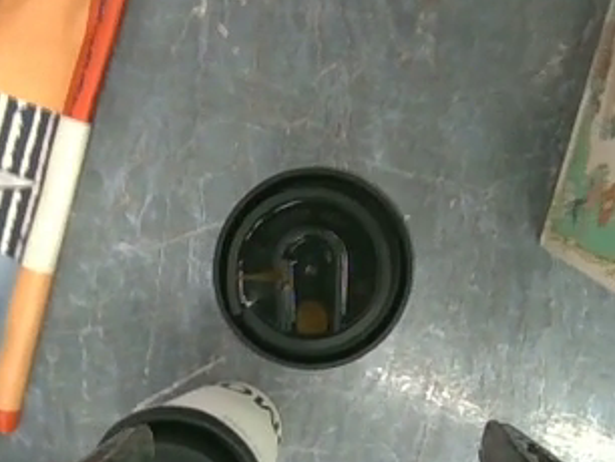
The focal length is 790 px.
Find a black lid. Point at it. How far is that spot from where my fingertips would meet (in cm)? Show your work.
Where the fingertips would meet: at (316, 437), depth ≈ 14.9 cm
Black lid: at (316, 246), depth ≈ 33.8 cm
Forward = object depth - fingertip depth = 33.8 - 14.9 = 18.9 cm
Right of the fingertips ≈ -0.2 cm
Down from the fingertips ≈ -5.8 cm
Straight-line distance = √(forward² + right² + down²) = √(18.9² + (-0.2)² + (-5.8)²) = 19.8 cm
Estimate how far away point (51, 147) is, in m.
0.463
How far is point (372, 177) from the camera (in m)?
0.448
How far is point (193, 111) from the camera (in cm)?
45.5
